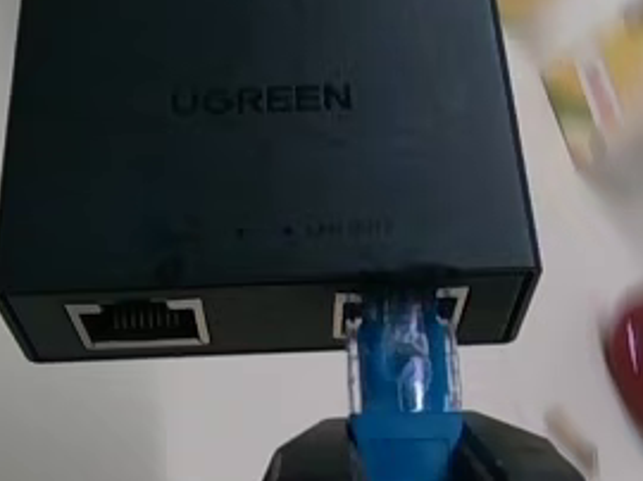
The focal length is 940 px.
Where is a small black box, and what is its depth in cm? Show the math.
Position in the image: (258, 136)
Edge pixels: (5, 163), (519, 141)
Span in pixels = √((519 - 5)² + (163 - 141)²) = 514 px
True span ≈ 5.8 cm
Distance from the camera = focal length · true span / span in pixels = 940 · 5.8 / 514 = 10.6 cm
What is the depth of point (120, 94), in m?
0.109
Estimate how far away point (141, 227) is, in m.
0.102
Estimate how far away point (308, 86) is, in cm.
10.9
